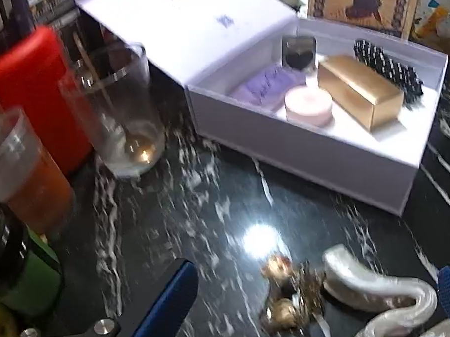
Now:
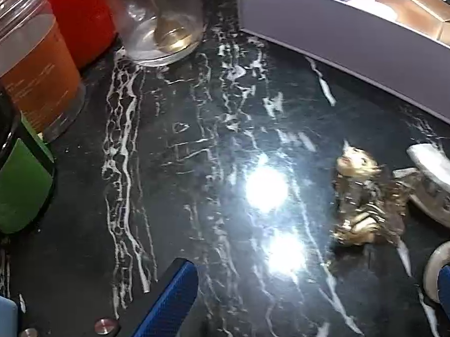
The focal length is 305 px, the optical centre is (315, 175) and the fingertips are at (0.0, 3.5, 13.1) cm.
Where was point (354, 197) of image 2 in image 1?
[276, 293]
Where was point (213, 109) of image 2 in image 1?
[176, 217]
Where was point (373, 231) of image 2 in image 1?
[292, 319]
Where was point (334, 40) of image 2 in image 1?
[269, 143]
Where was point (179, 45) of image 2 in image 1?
[145, 158]
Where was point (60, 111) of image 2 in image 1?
[58, 216]
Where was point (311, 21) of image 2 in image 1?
[248, 129]
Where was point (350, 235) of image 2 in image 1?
[274, 322]
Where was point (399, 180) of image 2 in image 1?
[317, 277]
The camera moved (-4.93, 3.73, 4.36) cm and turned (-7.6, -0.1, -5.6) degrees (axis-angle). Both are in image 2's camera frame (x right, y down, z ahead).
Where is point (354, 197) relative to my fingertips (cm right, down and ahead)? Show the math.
Same point in image 1: (276, 293)
Lens distortion: small
With the camera's turn undone = (276, 293) rotated by (7.6, 0.1, 5.6) degrees = (269, 244)
Shift in x = 269 - 354 = -85 px
Pixels from centre = 269 - 315 = -46 px
Depth = (focal length * move right - pixels from centre * move ahead) / shift = (305 * (-4.93) - (-46) * 4.36) / (-85) = (-1503.65 - (-200.56)) / (-85) = -1303.09 / (-85) = 15.3 cm
Right of the camera = (x - centre x) * depth / focal length = (354 - 315) * 15.3 / 305 = 2.0 cm
Down from the camera = (y - centre y) * depth / focal length = (197 - 175) * 15.3 / 305 = 1.1 cm
From the fingertips = (right, down, depth) - fingertips = (2.0, 1.1, 15.3) - (0.0, 3.5, 13.1) = (2.0, -2.4, 2.2) cm
Is that point where the fingertips would close? no
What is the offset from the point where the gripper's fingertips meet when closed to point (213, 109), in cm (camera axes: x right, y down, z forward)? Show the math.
Same point in image 1: (176, 217)
Lens distortion: too large to triangulate
Estimated depth ≈ 19.8 cm
Right of the camera ≈ -7.0 cm
Down from the camera ≈ -4.5 cm
From the fingertips = (right, down, depth) - fingertips = (-7.0, -4.5, 19.8) - (0.0, 3.5, 13.1) = (-7.0, -8.0, 6.7) cm
Is that point where the fingertips would close? no
